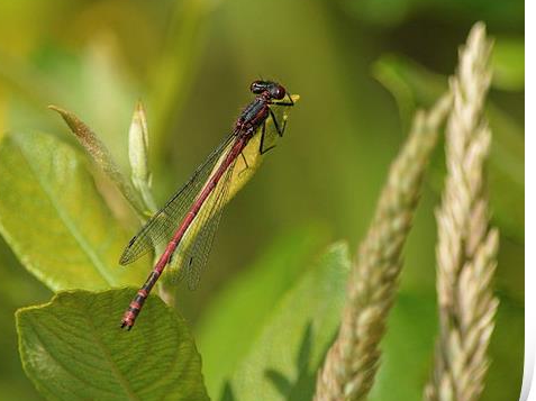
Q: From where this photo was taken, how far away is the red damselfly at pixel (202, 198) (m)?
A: Maybe 0.18 m.
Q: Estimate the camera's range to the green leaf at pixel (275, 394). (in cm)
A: It's roughly 18 cm from the lens.
